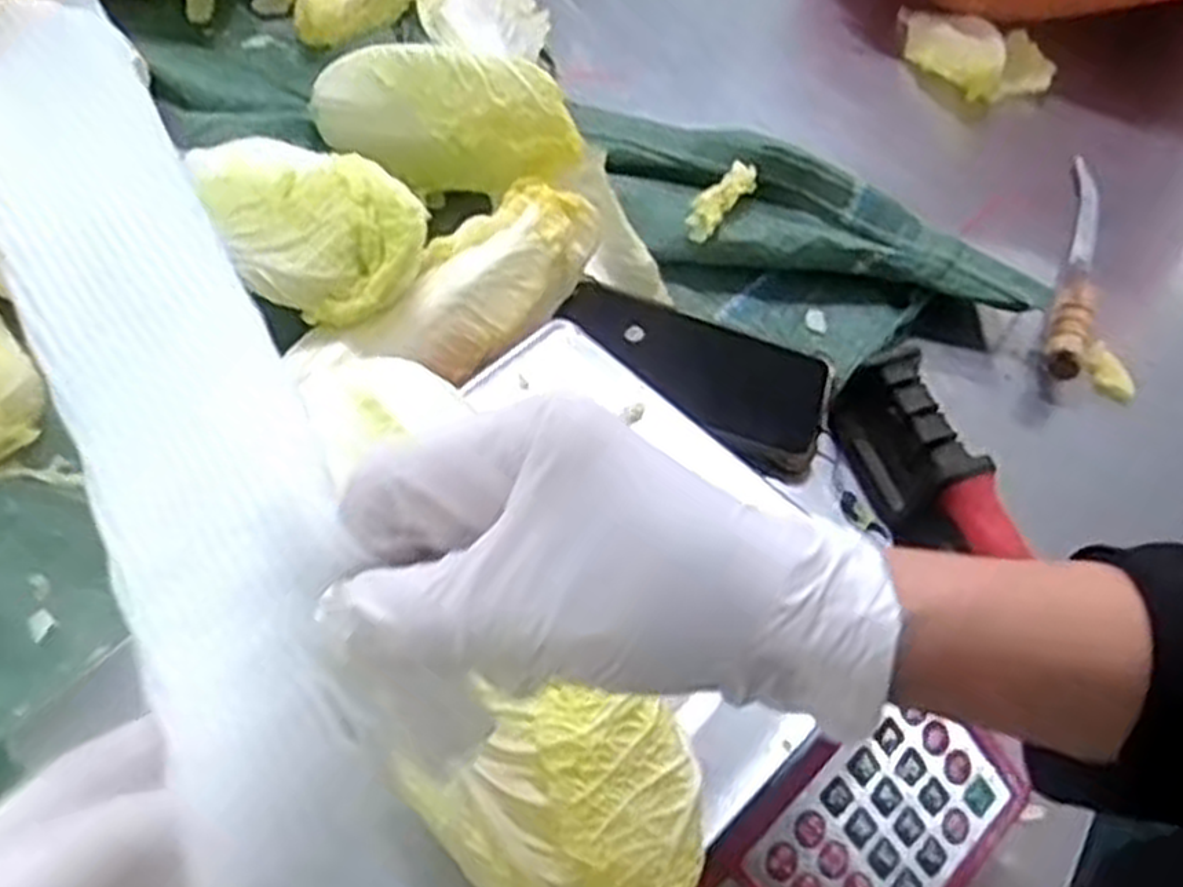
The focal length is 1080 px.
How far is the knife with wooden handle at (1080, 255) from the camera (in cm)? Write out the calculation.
Edges: (1090, 170), (1053, 382)
True size ≈ 13.7 cm
Apparent size = √((1090 - 1053)² + (382 - 170)²) = 215 px
Depth = focal length × true size / apparent size = 1080 × 13.7 / 215 = 68.8 cm
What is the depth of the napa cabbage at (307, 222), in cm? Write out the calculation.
Edges: (207, 216), (429, 216)
True size ≈ 11.7 cm
Apparent size = 429 - 207 = 222 px
Depth = focal length × true size / apparent size = 1080 × 11.7 / 222 = 56.9 cm
